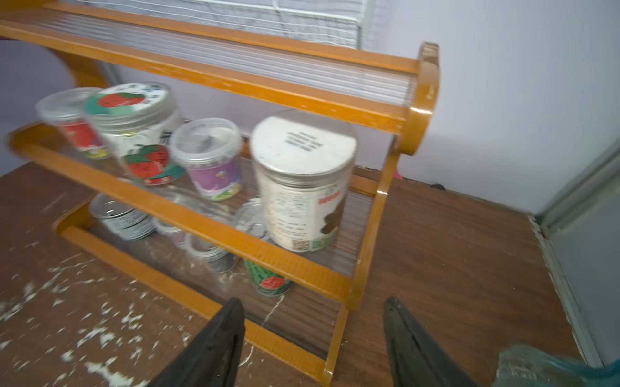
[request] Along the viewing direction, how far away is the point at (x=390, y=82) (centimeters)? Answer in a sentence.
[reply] In camera coordinates, the point at (x=390, y=82) has a depth of 16.0 centimeters.
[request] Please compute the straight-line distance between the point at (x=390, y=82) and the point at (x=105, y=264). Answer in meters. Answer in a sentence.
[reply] The distance from the point at (x=390, y=82) to the point at (x=105, y=264) is 0.484 meters.
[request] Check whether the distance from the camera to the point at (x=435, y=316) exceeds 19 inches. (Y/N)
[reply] N
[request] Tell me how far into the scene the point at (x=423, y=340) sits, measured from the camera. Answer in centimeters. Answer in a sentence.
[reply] Measured from the camera, the point at (x=423, y=340) is 6.8 centimeters away.
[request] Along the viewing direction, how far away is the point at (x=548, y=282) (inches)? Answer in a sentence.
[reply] The point at (x=548, y=282) lies at roughly 14.2 inches from the camera.
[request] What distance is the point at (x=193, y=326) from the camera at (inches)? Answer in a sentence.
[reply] The point at (x=193, y=326) lies at roughly 11.9 inches from the camera.
